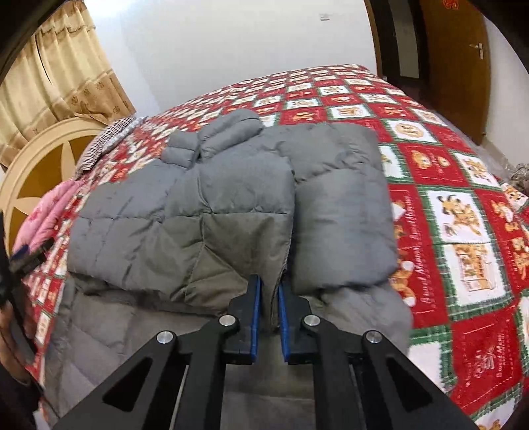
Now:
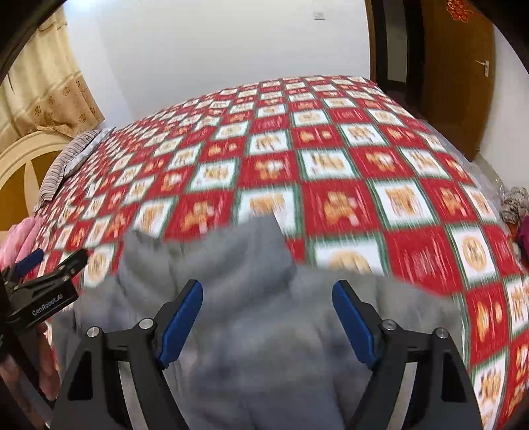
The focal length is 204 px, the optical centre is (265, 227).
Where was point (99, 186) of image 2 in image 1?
[139, 145]
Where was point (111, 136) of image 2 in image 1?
[145, 122]
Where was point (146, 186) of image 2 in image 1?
hidden
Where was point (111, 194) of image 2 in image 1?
[150, 145]
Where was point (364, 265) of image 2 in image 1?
hidden
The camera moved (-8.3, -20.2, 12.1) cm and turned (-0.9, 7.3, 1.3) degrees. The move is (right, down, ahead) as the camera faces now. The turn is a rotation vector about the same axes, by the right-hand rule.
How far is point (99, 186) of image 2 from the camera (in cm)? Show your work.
Match in image 1: (139, 145)
Lens distortion: too large to triangulate
Depth by eye ≈ 46.3 cm
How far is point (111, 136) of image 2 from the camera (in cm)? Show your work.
Match in image 1: (145, 122)
Lens distortion: too large to triangulate
Depth by eye ≈ 90.3 cm
